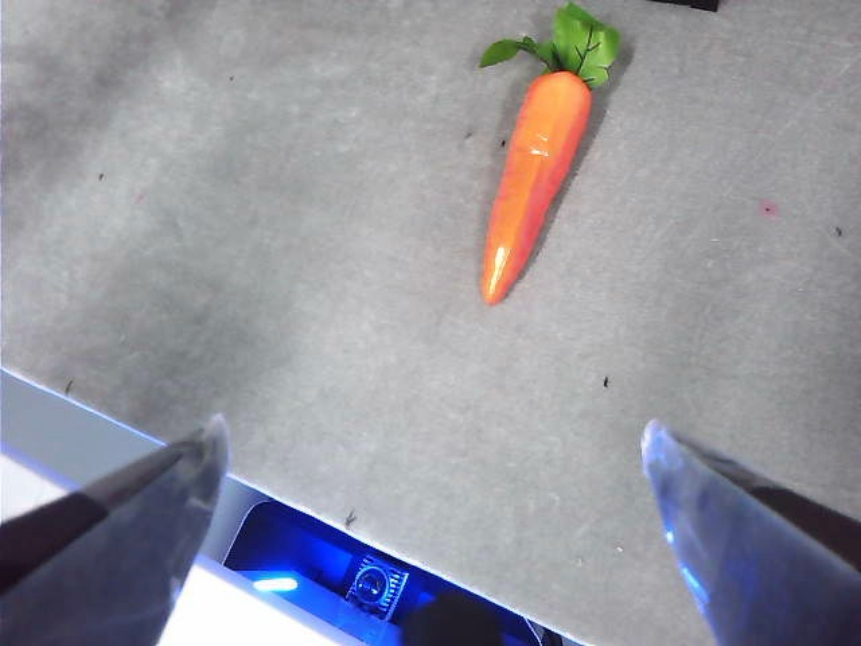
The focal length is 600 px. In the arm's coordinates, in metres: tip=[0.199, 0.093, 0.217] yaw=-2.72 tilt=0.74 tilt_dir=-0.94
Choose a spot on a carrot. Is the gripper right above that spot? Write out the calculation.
Carrot: at (579, 57)
Where the gripper would land: (511, 500)
Offset right in the image ≈ 0.052 m
Offset up in the image ≈ 0.251 m
Image right, in the arm's axes = (cos(yaw), sin(yaw)) = (cos(-2.72), sin(-2.72)) = (-0.912, -0.409)
Image up, in the arm's axes = (-sin(yaw), cos(yaw)) = (0.409, -0.912)
Move = offset right * image right + offset up * image up = 0.052 * (-0.912, -0.409) + 0.251 * (0.409, -0.912) = (0.055, -0.250) m
Target = tip + move = (0.199, 0.093) + (0.055, -0.250) = (0.254, -0.157) m
Distance to move = sqrt(0.055^2 + (-0.250)^2) = 0.256 m
Lined up (within 0.02 m)? 0.256 >= 0.02, so no
